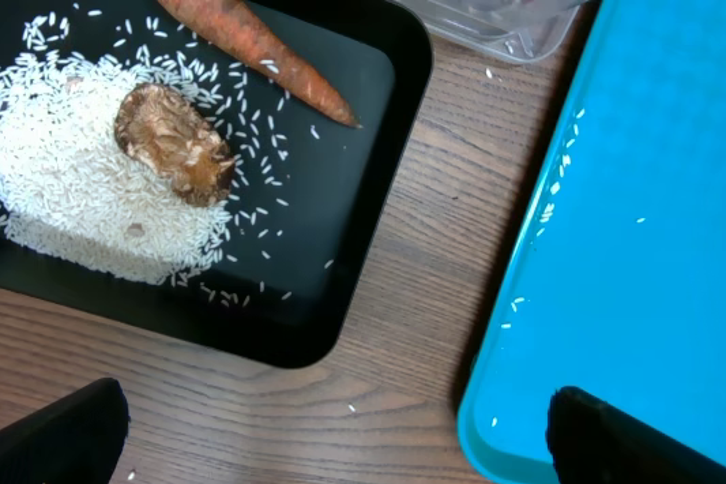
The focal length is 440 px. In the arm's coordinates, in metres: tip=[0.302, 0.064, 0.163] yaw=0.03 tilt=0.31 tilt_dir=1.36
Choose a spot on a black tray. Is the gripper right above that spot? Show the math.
Black tray: pixel (360, 38)
Spot straight below the gripper: (315, 260)
Offset right in the picture ≈ 0.024 m
Offset up in the picture ≈ 0.122 m
Picture right, in the arm's axes = (cos(yaw), sin(yaw)) = (cos(0.03), sin(0.03)) = (1.000, 0.030)
Picture up, in the arm's axes = (-sin(yaw), cos(yaw)) = (-0.030, 1.000)
Move = offset right * picture right + offset up * picture up = 0.024 * (1.000, 0.030) + 0.122 * (-0.030, 1.000) = (0.020, 0.123) m
Target = tip + move = (0.302, 0.064) + (0.020, 0.123) = (0.322, 0.187) m
Length of the move = sqrt(0.020^2 + 0.123^2) = 0.125 m
Lined up (within 0.02 m)? 0.125 >= 0.02, so no
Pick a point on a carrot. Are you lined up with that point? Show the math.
Carrot: pixel (224, 21)
Spot straight below the gripper: (315, 260)
Offset right in the picture ≈ -0.045 m
Offset up in the picture ≈ 0.123 m
Picture right, in the arm's axes = (cos(yaw), sin(yaw)) = (cos(0.03), sin(0.03)) = (1.000, 0.030)
Picture up, in the arm's axes = (-sin(yaw), cos(yaw)) = (-0.030, 1.000)
Move = offset right * picture right + offset up * picture up = -0.045 * (1.000, 0.030) + 0.123 * (-0.030, 1.000) = (-0.049, 0.122) m
Target = tip + move = (0.302, 0.064) + (-0.049, 0.122) = (0.253, 0.186) m
Length of the move = sqrt((-0.049)^2 + 0.122^2) = 0.131 m
Lined up (within 0.02 m)? 0.131 >= 0.02, so no
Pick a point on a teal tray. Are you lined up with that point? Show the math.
Teal tray: pixel (632, 318)
Spot straight below the gripper: (315, 260)
Offset right in the picture ≈ 0.204 m
Offset up in the picture ≈ -0.039 m
Picture right, in the arm's axes = (cos(yaw), sin(yaw)) = (cos(0.03), sin(0.03)) = (1.000, 0.030)
Picture up, in the arm's axes = (-sin(yaw), cos(yaw)) = (-0.030, 1.000)
Move = offset right * picture right + offset up * picture up = 0.204 * (1.000, 0.030) + (-0.039) * (-0.030, 1.000) = (0.205, -0.033) m
Target = tip + move = (0.302, 0.064) + (0.205, -0.033) = (0.507, 0.031) m
Length of the move = sqrt(0.205^2 + (-0.033)^2) = 0.208 m
Lined up (within 0.02 m)? 0.208 >= 0.02, so no
